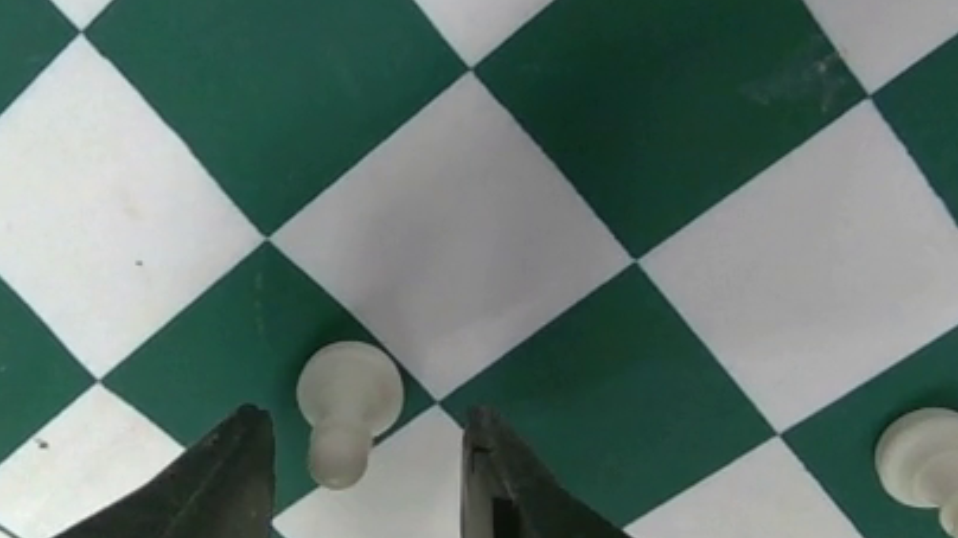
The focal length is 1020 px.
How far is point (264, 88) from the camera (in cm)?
13.6
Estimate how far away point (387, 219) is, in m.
0.14
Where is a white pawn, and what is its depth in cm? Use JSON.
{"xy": [935, 456], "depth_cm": 14.7}
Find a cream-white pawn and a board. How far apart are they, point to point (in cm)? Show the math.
Cream-white pawn: at (349, 387), depth ≈ 15.0 cm
Board: at (677, 77), depth ≈ 13.2 cm
Difference in the image plane ≈ 6.0 cm
Depth difference = 15.0 - 13.2 = 1.8 cm
Straight-line distance = √(difference in the image plane² + depth difference²) = √(6.0² + 1.8²) = 6.3 cm
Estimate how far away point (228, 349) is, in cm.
15.5
